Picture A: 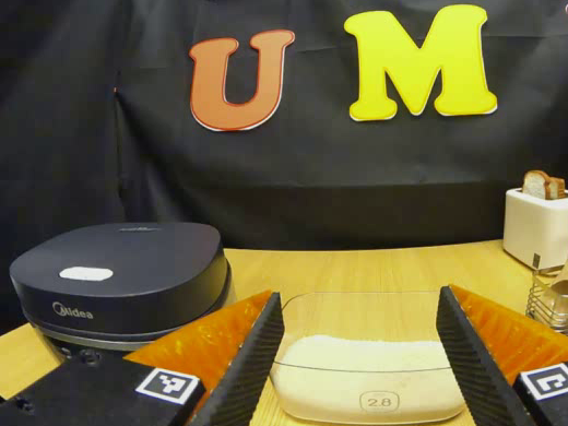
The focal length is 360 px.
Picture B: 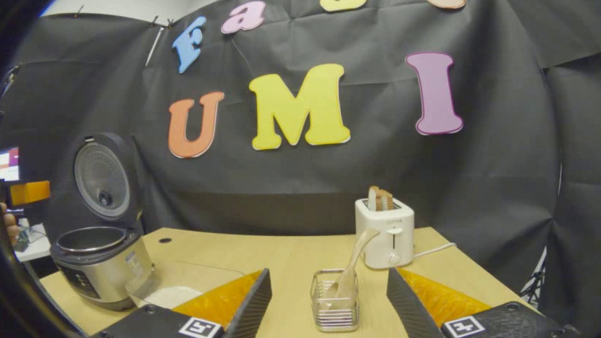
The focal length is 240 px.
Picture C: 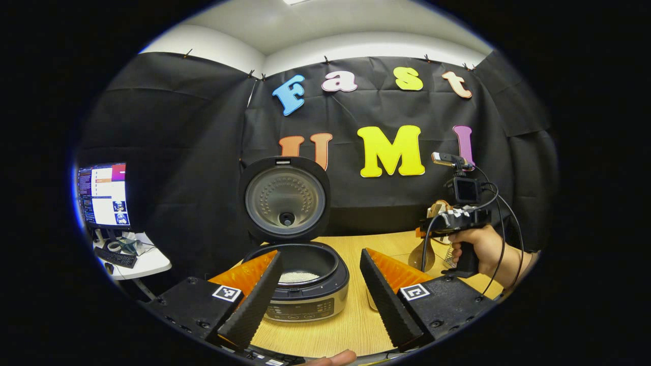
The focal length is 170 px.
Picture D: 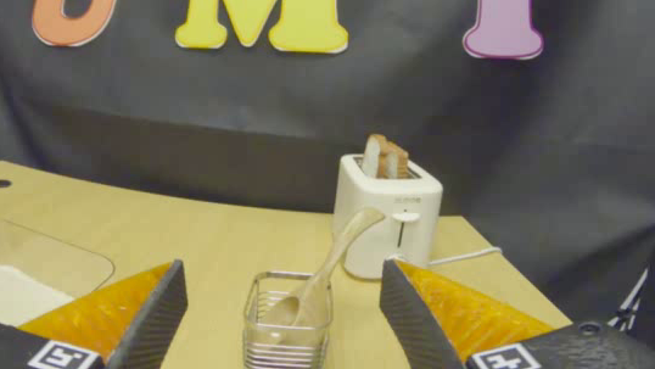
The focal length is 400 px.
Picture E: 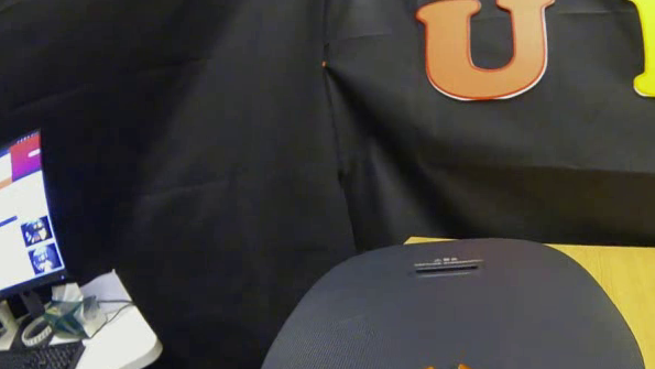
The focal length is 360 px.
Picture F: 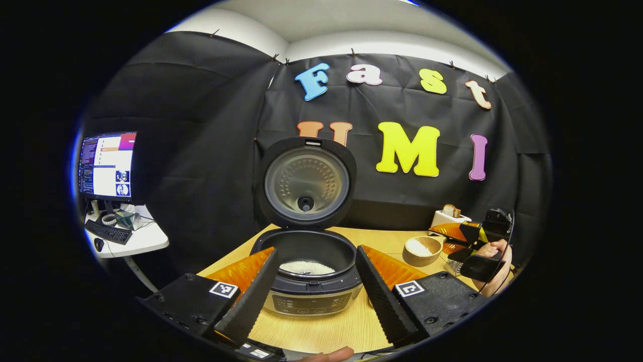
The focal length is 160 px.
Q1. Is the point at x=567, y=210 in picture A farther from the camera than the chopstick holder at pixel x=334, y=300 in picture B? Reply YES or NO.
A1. YES

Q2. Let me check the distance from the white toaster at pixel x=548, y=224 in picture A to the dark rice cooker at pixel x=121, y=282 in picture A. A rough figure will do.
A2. 583 millimeters

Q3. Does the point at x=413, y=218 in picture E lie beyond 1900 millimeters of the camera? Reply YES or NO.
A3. NO

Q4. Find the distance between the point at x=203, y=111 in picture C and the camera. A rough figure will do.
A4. 668 millimeters

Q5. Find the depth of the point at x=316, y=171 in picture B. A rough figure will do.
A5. 785 millimeters

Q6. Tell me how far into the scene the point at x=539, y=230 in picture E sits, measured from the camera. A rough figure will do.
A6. 624 millimeters

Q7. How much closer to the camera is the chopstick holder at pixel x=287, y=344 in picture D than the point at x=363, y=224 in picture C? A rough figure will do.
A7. 467 millimeters

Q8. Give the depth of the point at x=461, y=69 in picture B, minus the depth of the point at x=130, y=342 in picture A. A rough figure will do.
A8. 353 millimeters

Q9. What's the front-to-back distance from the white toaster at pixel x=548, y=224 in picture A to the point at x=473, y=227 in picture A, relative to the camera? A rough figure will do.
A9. 268 millimeters

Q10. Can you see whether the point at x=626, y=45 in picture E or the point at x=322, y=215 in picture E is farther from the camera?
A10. the point at x=322, y=215 in picture E

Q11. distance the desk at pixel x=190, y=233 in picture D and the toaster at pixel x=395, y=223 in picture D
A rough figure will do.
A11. 355 millimeters

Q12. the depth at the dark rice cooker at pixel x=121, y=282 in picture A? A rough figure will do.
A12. 238 millimeters

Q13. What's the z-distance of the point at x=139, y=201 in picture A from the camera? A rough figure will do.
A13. 988 millimeters

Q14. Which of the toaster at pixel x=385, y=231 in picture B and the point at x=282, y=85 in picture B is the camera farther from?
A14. the point at x=282, y=85 in picture B

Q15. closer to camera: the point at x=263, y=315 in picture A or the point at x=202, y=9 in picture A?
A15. the point at x=263, y=315 in picture A

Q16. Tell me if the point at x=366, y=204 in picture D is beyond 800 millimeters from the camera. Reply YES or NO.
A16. NO

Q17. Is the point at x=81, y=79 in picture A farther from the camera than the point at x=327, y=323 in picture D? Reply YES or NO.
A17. YES

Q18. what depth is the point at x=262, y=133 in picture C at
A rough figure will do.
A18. 923 millimeters

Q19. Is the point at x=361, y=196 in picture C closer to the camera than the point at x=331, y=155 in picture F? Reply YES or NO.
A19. NO

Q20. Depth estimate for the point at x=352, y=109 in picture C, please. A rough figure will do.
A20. 791 millimeters

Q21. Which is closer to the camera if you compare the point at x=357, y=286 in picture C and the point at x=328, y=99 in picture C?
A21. the point at x=357, y=286 in picture C

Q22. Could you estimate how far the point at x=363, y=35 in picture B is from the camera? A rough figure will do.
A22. 713 millimeters

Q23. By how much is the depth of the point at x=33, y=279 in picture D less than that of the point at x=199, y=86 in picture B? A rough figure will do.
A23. 554 millimeters

